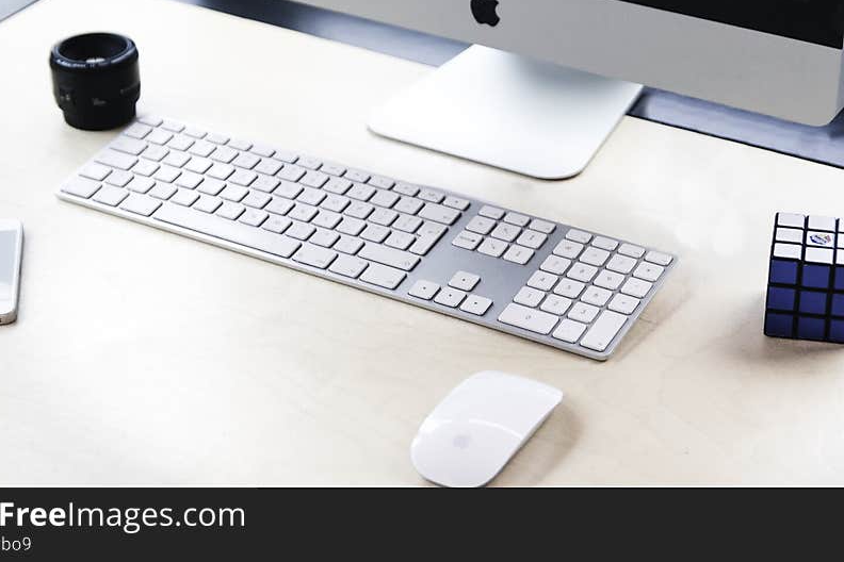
**Question:** How much more depth does the black camera lens @ (96, 80) have than the white magic mouse @ (481, 428)?
**Answer:** about 0.26 m

**Question:** What's the spatial distance between the black camera lens @ (96, 80) and the white magic mouse @ (481, 428)?
**Answer:** about 0.43 m

**Question:** What is the distance between the camera and the point at (680, 429)?
**Answer:** about 1.15 m

